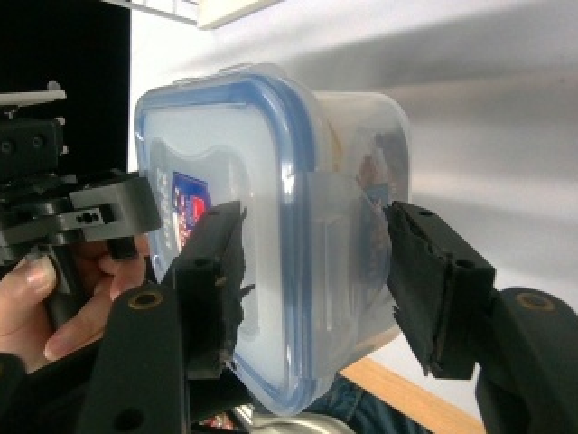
Looking through the camera, the container located at column 255, row 207 is about 9.6 centimetres away.
Looking through the camera, the surface at column 367, row 375 is about 23.9 centimetres away.
Looking through the camera, the surface at column 484, row 319 is about 7.3 centimetres away.
Looking through the camera, the surface at column 163, row 131 is about 17.3 centimetres away.
Looking through the camera, the surface at column 401, row 367 is about 22.0 centimetres away.
Looking through the camera, the surface at column 434, row 255 is about 8.0 centimetres away.
